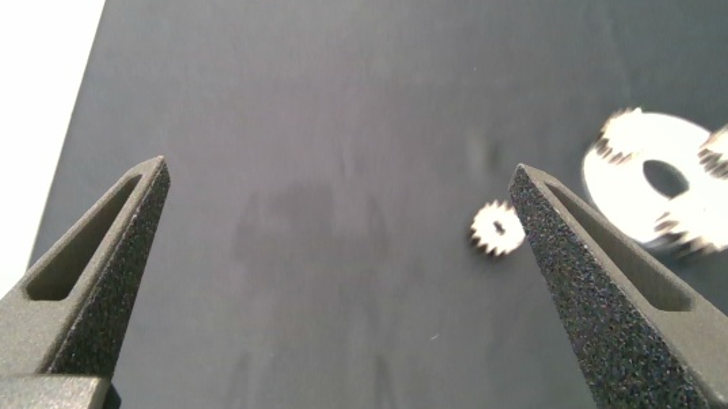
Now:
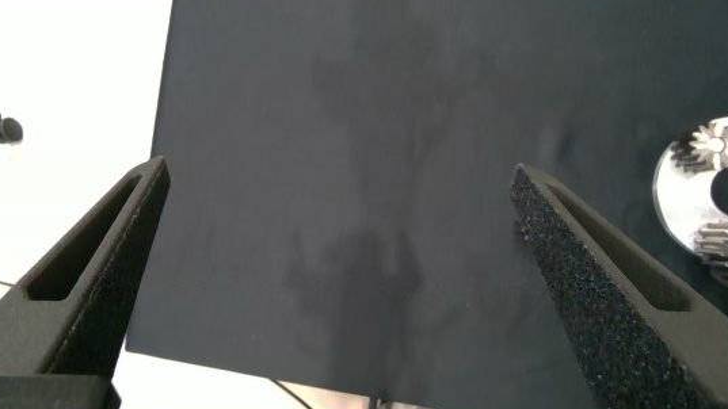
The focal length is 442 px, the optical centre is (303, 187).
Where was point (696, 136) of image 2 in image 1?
[610, 131]
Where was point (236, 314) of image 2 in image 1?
[143, 396]
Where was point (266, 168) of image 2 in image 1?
[182, 208]
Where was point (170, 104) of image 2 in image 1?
[71, 153]
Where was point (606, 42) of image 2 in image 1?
[504, 68]
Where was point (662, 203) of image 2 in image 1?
[602, 198]
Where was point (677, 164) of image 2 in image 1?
[601, 160]
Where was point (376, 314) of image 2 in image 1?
[328, 367]
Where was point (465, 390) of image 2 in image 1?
out of view
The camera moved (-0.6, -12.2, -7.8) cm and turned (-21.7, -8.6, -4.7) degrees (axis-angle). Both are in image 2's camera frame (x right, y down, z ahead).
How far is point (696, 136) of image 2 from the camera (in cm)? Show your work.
In image 1: (610, 131)
Lens distortion: small
Corrected for the turn = (610, 131) rotated by (21.7, 8.6, 4.7) degrees = (786, -42)
Parallax in y = -42 - 136 = -178 px
Pixels from centre = -42 - 187 = -229 px
Depth = (focal length · move down - pixels from centre · move ahead) / parallax = (442 · (-12.2) - (-229) · (-7.8)) / (-178) = (-5392.4 - 1786.2) / (-178) = -7178.6 / (-178) = 40.3 cm
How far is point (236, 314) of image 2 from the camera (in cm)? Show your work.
In image 1: (143, 396)
Lens distortion: small
Corrected for the turn = (143, 396) rotated by (21.7, 8.6, 4.7) degrees = (218, 201)
Parallax in y = 201 - 314 = -113 px
Pixels from centre = 201 - 187 = 14 px
Depth = (focal length · move down - pixels from centre · move ahead) / parallax = (442 · (-12.2) - 14 · (-7.8)) / (-113) = (-5392.4 - (-109.2)) / (-113) = -5283.2 / (-113) = 46.8 cm
